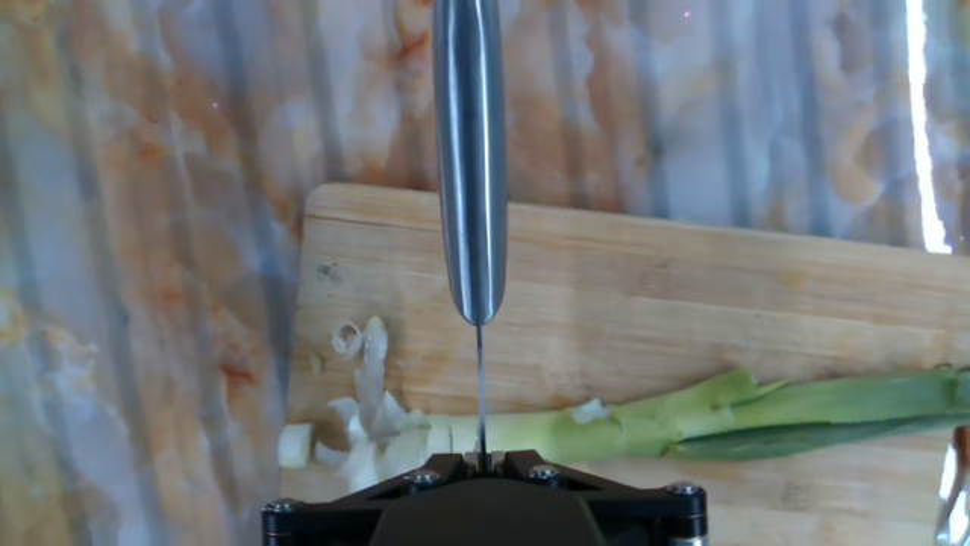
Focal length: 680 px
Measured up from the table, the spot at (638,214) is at 0.0 inches.
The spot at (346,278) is 0.6 inches above the table.
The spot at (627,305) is 0.6 inches above the table.
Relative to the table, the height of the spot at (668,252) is 0.6 inches.
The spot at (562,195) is 0.0 inches above the table.
